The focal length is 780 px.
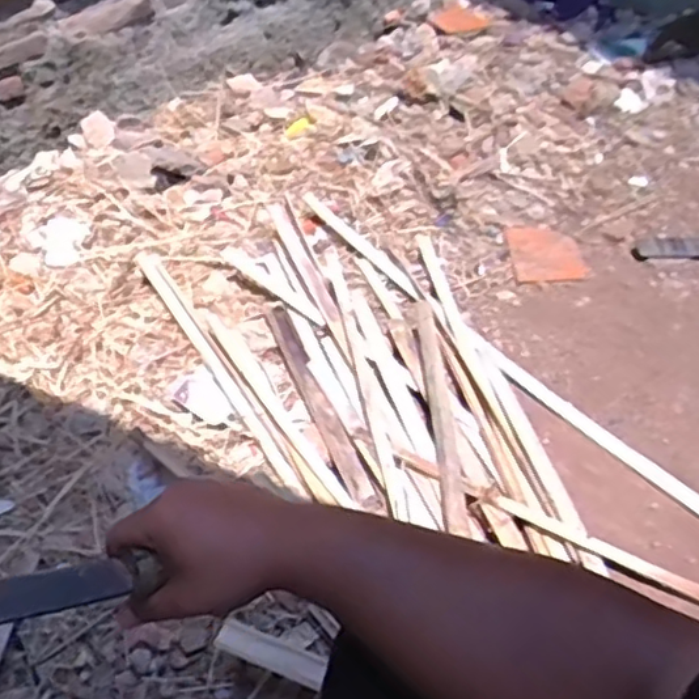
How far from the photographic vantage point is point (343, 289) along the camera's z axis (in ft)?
4.092

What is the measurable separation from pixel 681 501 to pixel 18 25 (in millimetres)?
1445

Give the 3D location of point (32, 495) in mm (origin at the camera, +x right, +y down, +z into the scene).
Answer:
(-438, 201, 1061)

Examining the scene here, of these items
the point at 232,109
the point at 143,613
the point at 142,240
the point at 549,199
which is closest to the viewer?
the point at 143,613

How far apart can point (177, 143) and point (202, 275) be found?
456 mm

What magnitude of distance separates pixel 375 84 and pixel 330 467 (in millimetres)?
1084

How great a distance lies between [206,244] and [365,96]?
2.005 feet

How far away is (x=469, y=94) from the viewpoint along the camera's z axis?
1755 millimetres

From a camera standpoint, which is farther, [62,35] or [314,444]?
[62,35]

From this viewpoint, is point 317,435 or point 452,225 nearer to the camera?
point 317,435

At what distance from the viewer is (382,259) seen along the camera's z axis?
1349 mm

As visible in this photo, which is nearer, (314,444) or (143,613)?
(143,613)

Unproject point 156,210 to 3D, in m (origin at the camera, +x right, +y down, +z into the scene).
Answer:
(-0.364, -0.263, 1.462)

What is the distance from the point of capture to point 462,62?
1916 millimetres

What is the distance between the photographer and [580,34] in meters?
2.050

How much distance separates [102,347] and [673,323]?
0.940 m

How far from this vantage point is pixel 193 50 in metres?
1.770

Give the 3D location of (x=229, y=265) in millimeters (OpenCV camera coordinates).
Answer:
(-207, -146, 1338)

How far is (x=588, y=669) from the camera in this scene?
0.422 metres

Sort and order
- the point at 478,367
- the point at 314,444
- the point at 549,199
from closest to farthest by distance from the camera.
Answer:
1. the point at 314,444
2. the point at 478,367
3. the point at 549,199

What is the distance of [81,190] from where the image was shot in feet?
4.913

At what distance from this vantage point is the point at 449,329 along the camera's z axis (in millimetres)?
1245

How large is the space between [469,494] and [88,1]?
4.164 feet
